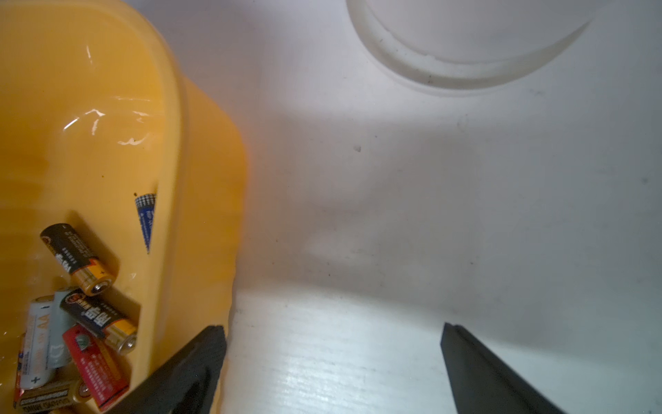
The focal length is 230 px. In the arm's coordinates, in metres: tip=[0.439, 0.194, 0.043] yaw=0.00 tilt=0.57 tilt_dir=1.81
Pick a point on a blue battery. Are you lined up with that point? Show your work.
Blue battery: pixel (146, 201)
Going straight down, the gripper lands at: (340, 311)
Error right in the picture ~ -0.111 m
Error up in the picture ~ 0.055 m
Picture right, in the arm's axes = (cos(yaw), sin(yaw)) = (cos(0.00), sin(0.00)) = (1.000, 0.000)
Picture up, in the arm's axes = (-sin(yaw), cos(yaw)) = (0.000, 1.000)
Move = error right * picture right + error up * picture up = -0.111 * (1.000, 0.000) + 0.055 * (0.000, 1.000) = (-0.111, 0.055) m
Goal = tip + move = (0.439, 0.194) + (-0.111, 0.055) = (0.328, 0.249) m
Length of the move = sqrt((-0.111)**2 + 0.055**2) = 0.124 m
Lined up (within 0.02 m)? 0.124 >= 0.02, so no
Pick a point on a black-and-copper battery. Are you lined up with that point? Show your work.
Black-and-copper battery: pixel (72, 252)
Going straight down, the gripper lands at: (340, 311)
Error right in the picture ~ -0.157 m
Error up in the picture ~ 0.028 m
Picture right, in the arm's axes = (cos(yaw), sin(yaw)) = (cos(0.00), sin(0.00)) = (1.000, 0.000)
Picture up, in the arm's axes = (-sin(yaw), cos(yaw)) = (0.000, 1.000)
Move = error right * picture right + error up * picture up = -0.157 * (1.000, 0.000) + 0.028 * (0.000, 1.000) = (-0.157, 0.028) m
Goal = tip + move = (0.439, 0.194) + (-0.157, 0.028) = (0.282, 0.222) m
Length of the move = sqrt((-0.157)**2 + 0.028**2) = 0.159 m
Lined up (within 0.02 m)? 0.159 >= 0.02, so no
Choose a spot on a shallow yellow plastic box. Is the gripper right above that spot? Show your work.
Shallow yellow plastic box: pixel (111, 130)
Going straight down, the gripper lands at: (340, 311)
Error right in the picture ~ -0.146 m
Error up in the picture ~ 0.099 m
Picture right, in the arm's axes = (cos(yaw), sin(yaw)) = (cos(0.00), sin(0.00)) = (1.000, 0.000)
Picture up, in the arm's axes = (-sin(yaw), cos(yaw)) = (0.000, 1.000)
Move = error right * picture right + error up * picture up = -0.146 * (1.000, 0.000) + 0.099 * (0.000, 1.000) = (-0.146, 0.099) m
Goal = tip + move = (0.439, 0.194) + (-0.146, 0.099) = (0.293, 0.293) m
Length of the move = sqrt((-0.146)**2 + 0.099**2) = 0.176 m
Lined up (within 0.02 m)? 0.176 >= 0.02, so no
